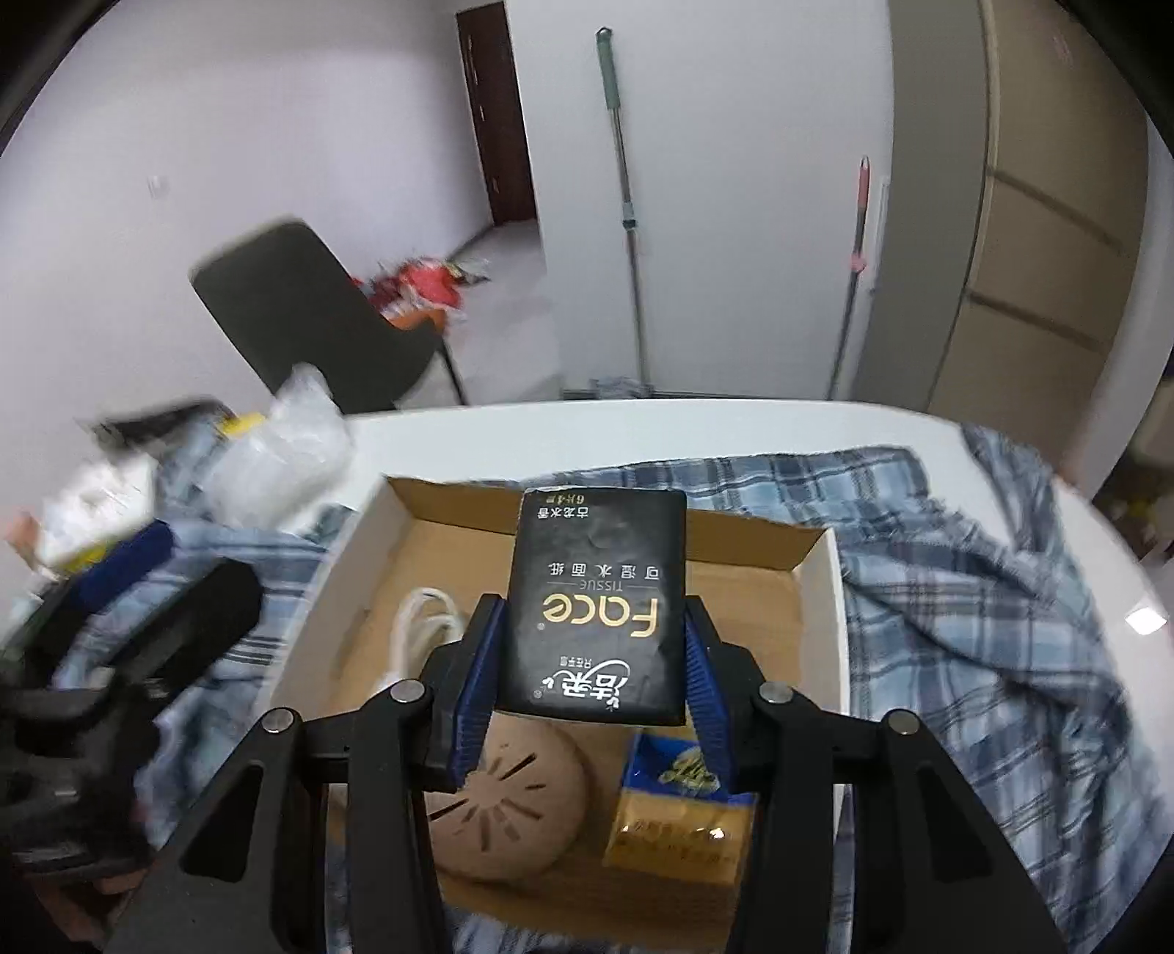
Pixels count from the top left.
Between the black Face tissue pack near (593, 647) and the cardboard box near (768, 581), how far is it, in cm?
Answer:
That's roughly 14.6 cm.
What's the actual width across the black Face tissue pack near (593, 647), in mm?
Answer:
Something like 44 mm.
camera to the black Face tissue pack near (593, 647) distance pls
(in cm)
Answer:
I'd estimate 10.1 cm.
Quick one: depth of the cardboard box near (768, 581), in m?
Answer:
About 0.215 m.
